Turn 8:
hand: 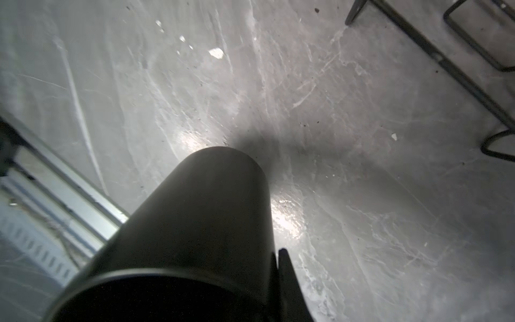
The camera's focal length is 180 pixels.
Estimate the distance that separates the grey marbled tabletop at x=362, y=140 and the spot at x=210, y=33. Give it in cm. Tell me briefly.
Just about 17 centimetres.

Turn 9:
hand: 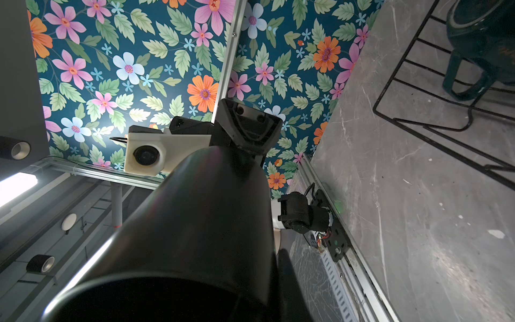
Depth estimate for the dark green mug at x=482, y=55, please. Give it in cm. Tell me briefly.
I'd say 18 centimetres.

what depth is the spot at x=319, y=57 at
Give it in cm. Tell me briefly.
Somewhere near 63 centimetres.

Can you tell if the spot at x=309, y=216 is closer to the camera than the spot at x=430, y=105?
No.

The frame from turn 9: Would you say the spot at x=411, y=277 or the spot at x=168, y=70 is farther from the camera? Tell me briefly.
Probably the spot at x=168, y=70.

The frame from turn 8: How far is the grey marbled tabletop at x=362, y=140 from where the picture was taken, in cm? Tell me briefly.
About 16 centimetres from the camera.

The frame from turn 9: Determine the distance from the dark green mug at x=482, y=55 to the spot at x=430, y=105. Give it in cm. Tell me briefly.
Straight line: 16 centimetres.

